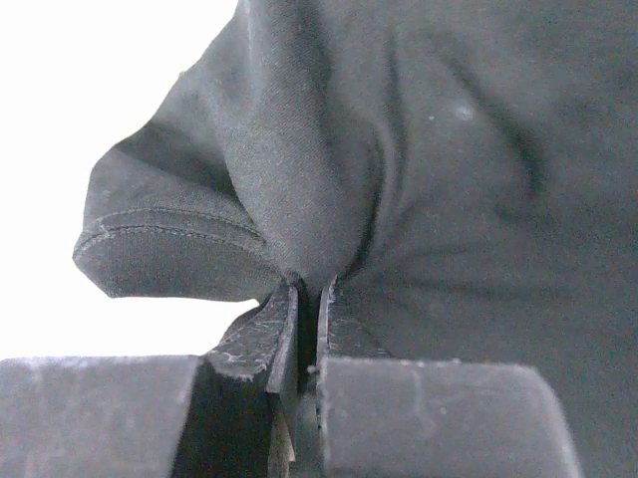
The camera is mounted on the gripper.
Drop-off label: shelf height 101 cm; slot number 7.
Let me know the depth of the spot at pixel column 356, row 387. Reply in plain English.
Estimated at 32 millimetres.
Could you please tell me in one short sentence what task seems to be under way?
The robot seems to be handling a piece of clothing, perhaps to fold or straighten it.
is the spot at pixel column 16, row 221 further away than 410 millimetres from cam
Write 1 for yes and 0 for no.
0
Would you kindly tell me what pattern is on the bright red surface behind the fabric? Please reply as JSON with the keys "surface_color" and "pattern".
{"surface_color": "white, not red", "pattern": "none visible"}
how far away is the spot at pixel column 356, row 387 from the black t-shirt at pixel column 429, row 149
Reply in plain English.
Close to 141 millimetres.
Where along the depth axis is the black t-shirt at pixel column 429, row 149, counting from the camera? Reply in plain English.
Approximately 158 millimetres.
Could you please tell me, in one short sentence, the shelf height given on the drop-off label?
The shelf height on the label is 101 cm.
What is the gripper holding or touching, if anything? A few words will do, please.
Dark, stitched fabric
